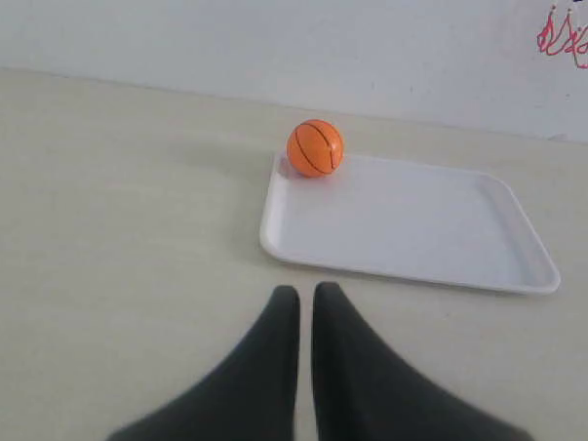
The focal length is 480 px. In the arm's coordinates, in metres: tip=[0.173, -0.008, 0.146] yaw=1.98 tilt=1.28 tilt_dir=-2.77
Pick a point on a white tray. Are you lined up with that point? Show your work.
White tray: at (424, 254)
Where the gripper would land if lowered vertically: below the picture
Gap right in the picture ≈ 0.129 m
Gap up in the picture ≈ 0.243 m
Picture right, in the arm's axes = (cos(yaw), sin(yaw)) = (cos(1.98), sin(1.98)) = (-0.398, 0.917)
Picture up, in the arm's axes = (-sin(yaw), cos(yaw)) = (-0.917, -0.398)
Move = gap right × picture right + gap up × picture up = 0.129 × (-0.398, 0.917) + 0.243 × (-0.917, -0.398) = (-0.274, 0.022) m
Target = tip + move = (0.173, -0.008) + (-0.274, 0.022) = (-0.101, 0.014) m
Length of the move = √((-0.274)² + 0.022²) = 0.275 m
Lined up (within 0.02 m)? 0.275 ≥ 0.02, so no
